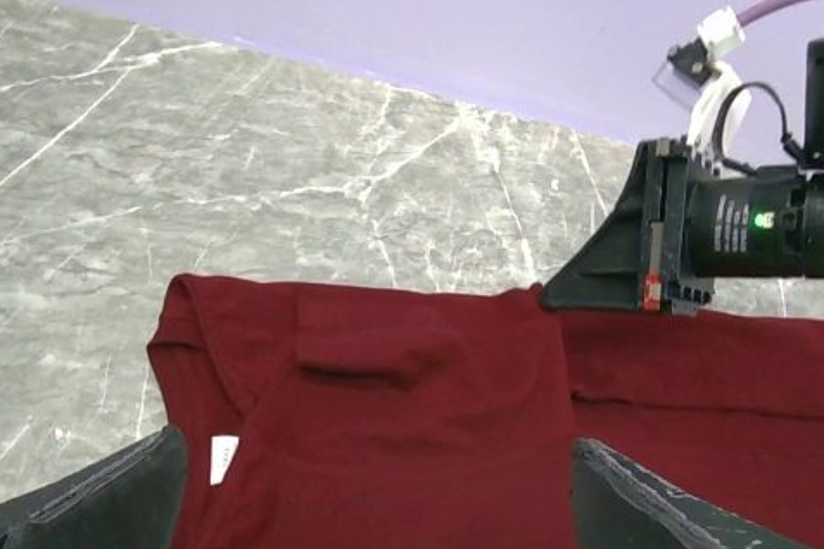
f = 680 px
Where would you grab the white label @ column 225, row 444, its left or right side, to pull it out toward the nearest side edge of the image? left
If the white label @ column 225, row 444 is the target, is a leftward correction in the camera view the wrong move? no
